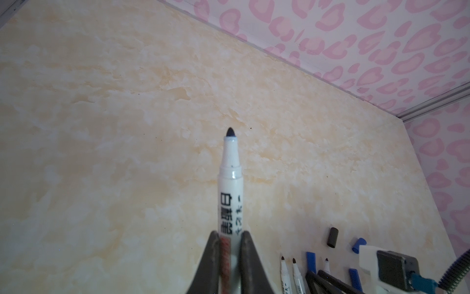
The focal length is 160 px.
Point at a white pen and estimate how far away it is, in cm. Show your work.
Position in the image: (230, 178)
Opposite edges: (218, 210), (241, 210)
Apparent span = 241 - 218 = 23 px
Physical span: about 1.2 cm
Distance = focal length * physical span / apparent span = 160 * 1.2 / 23 = 8.3 cm
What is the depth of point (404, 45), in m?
0.464
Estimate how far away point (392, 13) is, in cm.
40.3
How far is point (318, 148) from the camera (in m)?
0.414
